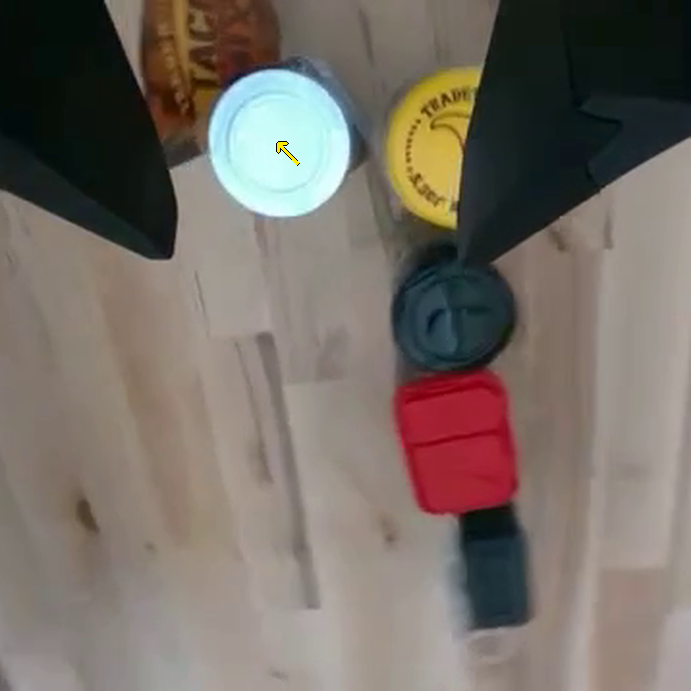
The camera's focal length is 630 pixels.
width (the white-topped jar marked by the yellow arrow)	5 centimeters
